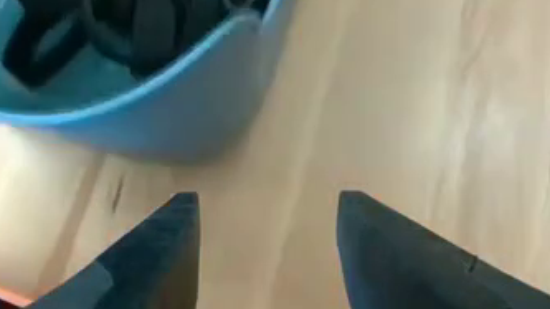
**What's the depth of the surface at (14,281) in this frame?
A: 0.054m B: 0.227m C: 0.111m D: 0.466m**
B

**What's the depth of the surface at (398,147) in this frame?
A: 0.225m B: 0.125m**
A

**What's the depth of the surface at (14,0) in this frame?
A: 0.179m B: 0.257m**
B

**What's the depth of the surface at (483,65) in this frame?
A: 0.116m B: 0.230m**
B

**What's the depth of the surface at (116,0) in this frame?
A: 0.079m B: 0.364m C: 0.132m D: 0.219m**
D

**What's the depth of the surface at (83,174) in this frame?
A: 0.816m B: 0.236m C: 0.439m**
B

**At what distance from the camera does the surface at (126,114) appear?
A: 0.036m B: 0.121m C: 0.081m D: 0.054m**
B

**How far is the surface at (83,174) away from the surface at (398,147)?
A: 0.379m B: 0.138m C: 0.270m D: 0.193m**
B

